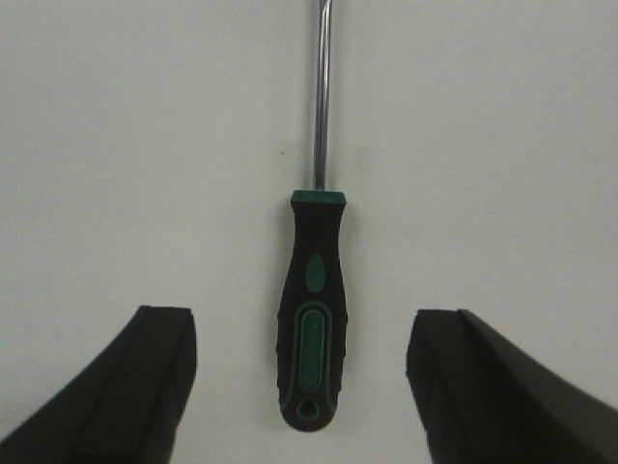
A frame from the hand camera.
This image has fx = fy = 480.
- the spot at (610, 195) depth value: 229 mm.
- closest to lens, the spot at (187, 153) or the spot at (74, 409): The spot at (74, 409).
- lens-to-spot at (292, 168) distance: 225 mm.
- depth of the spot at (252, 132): 223 mm.
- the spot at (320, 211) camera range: 206 mm.
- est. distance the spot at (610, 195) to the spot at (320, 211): 140 mm.
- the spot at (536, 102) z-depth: 224 mm.
